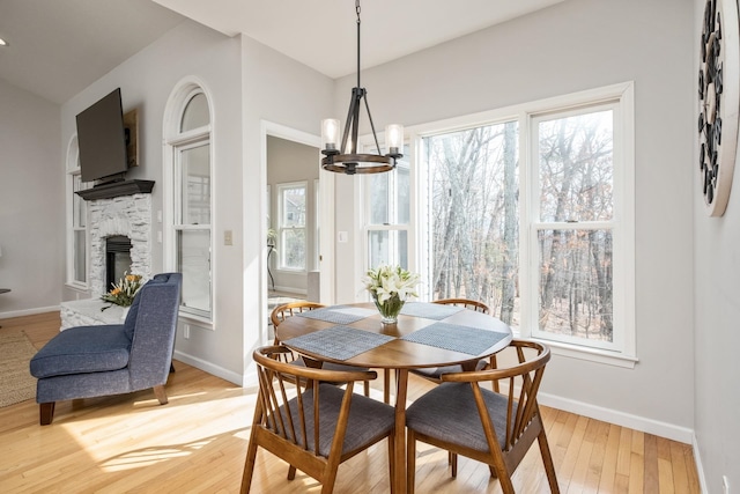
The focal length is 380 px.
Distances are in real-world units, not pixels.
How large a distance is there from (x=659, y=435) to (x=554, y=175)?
1769 mm

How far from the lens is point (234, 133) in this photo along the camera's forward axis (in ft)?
10.5

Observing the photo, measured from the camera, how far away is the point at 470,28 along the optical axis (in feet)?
9.69

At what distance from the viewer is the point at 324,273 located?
3961 millimetres

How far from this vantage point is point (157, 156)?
4020mm

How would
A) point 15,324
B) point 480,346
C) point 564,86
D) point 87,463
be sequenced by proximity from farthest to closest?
point 15,324
point 564,86
point 87,463
point 480,346

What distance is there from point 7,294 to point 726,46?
8.05m

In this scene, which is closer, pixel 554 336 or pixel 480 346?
pixel 480 346

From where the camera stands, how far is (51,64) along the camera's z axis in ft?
16.4

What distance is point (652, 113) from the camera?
7.57 feet

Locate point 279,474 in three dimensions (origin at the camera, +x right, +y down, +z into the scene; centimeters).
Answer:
(-47, 117, 196)

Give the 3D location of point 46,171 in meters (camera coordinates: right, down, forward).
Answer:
(-5.12, -1.19, 6.04)

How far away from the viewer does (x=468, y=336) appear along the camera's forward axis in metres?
1.80

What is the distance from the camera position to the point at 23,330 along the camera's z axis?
4.94 metres

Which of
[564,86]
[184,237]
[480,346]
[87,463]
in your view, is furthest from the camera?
[184,237]

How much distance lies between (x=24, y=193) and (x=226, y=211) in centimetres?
478

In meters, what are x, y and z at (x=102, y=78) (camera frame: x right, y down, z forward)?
(-3.55, -2.24, 5.05)

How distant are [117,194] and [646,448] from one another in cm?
541

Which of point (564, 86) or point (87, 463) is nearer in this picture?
point (87, 463)

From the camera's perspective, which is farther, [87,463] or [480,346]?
[87,463]

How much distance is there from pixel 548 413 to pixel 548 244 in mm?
1174

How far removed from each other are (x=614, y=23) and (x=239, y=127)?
109 inches

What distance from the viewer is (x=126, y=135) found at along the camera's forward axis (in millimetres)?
4352
